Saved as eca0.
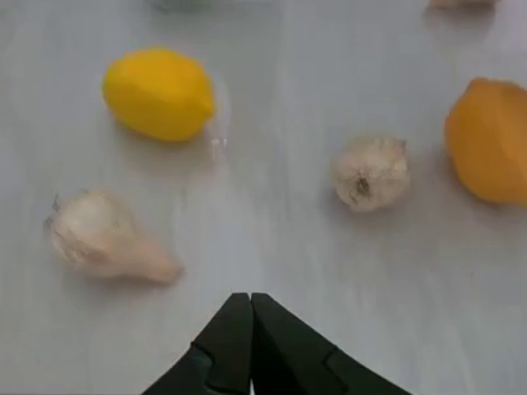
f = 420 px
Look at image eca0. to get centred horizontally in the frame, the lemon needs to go right.
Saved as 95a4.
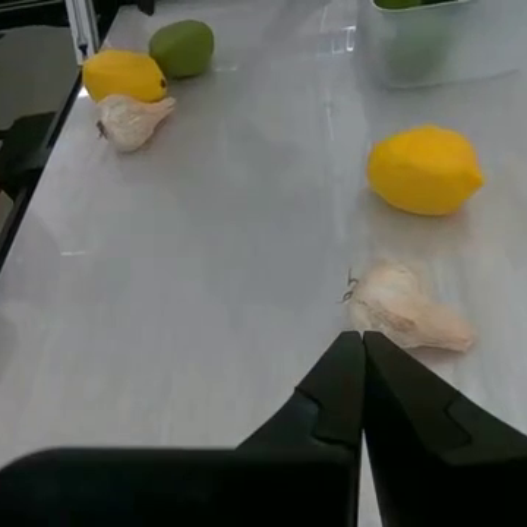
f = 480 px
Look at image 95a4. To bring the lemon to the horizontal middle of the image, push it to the left.
